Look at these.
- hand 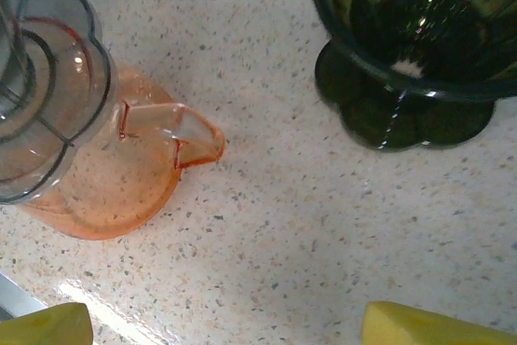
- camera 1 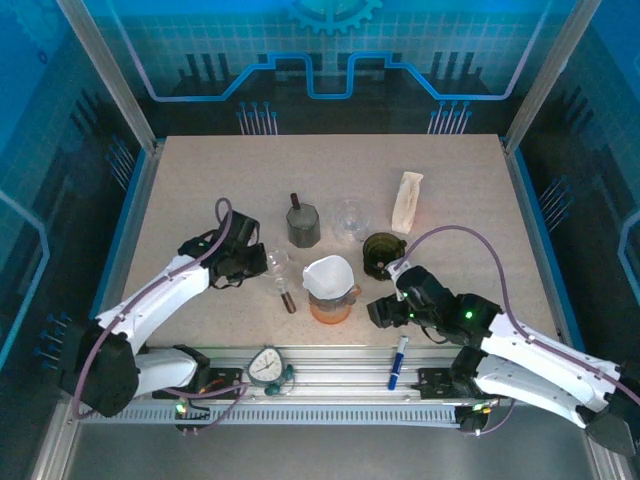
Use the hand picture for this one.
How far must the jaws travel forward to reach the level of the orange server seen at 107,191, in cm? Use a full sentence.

Measured along the approach axis, the fingertips are short of the orange server seen at 107,191 by 13.3 cm.

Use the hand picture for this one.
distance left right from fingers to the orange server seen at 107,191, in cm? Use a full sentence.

With respect to the gripper tips, the lateral displacement of the orange server seen at 107,191 is 7.2 cm left.

